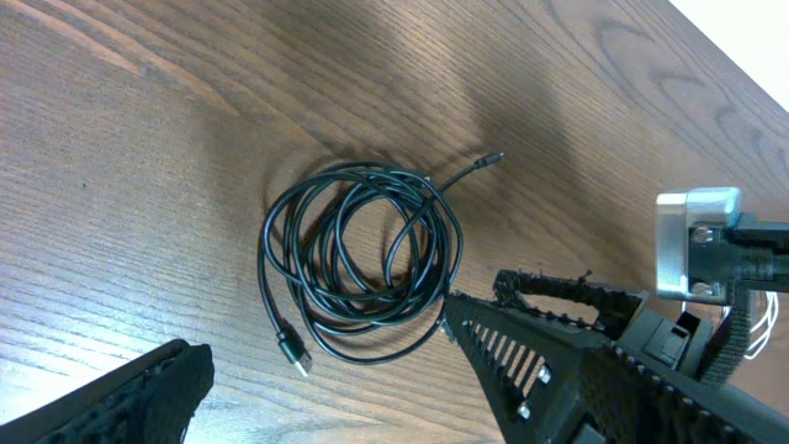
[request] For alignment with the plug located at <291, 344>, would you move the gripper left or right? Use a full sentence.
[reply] Measured against the claw, the plug located at <291, 344> lies left.
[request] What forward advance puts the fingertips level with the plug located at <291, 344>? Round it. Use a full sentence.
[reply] Counting only the direction the gripper points, the plug located at <291, 344> is ahead of the jaw tips by 6 inches.
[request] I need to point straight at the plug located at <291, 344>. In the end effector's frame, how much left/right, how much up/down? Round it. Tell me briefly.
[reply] Shift 3 inches left and 5 inches down.
